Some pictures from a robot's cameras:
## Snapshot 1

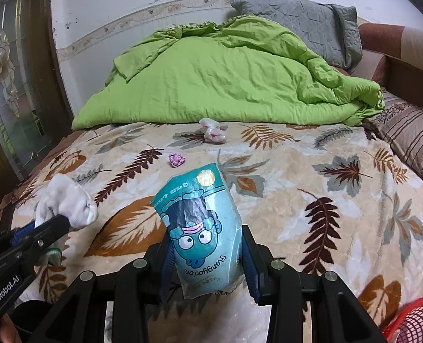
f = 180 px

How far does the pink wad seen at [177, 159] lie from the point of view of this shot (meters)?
~0.371 m
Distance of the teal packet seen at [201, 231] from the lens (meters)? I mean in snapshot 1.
~0.098 m
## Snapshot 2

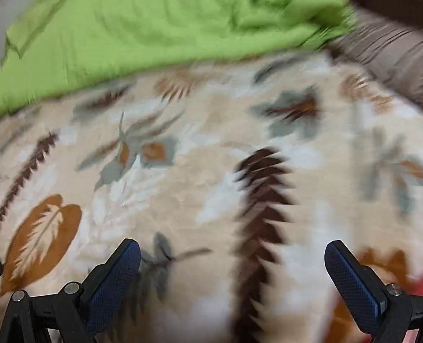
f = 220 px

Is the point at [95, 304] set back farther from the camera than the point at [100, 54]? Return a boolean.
false
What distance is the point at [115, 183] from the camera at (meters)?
~0.253 m
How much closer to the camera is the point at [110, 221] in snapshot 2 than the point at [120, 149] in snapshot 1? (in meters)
0.220 m
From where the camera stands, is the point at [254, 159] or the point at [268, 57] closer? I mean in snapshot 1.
the point at [254, 159]
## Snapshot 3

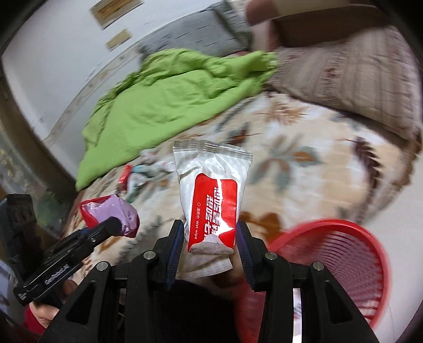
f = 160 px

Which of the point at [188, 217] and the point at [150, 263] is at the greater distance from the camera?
the point at [188, 217]
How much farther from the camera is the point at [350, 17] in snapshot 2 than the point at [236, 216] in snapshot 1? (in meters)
0.307 m
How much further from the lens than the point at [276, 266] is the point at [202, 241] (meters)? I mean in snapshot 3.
~0.038 m
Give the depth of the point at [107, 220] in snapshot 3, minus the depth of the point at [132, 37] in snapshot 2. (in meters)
-0.340 m
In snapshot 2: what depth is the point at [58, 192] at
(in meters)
~0.253 m
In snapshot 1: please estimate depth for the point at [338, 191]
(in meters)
~0.269 m
